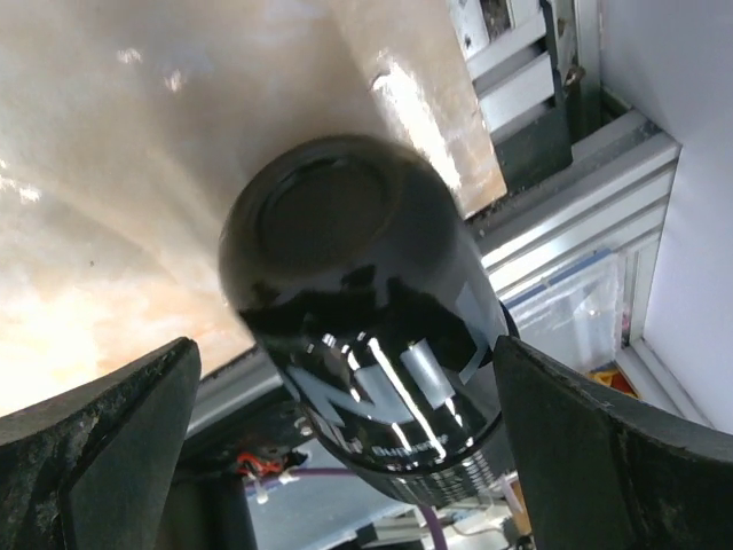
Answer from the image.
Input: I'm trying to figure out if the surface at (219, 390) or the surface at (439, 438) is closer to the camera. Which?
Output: The surface at (439, 438)
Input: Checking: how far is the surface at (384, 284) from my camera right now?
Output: 13 centimeters
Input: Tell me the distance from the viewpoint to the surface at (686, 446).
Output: 7 centimeters
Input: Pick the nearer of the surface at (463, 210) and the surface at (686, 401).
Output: The surface at (463, 210)
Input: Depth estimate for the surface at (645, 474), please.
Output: 7 centimeters
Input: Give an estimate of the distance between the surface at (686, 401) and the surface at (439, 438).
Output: 38 centimeters
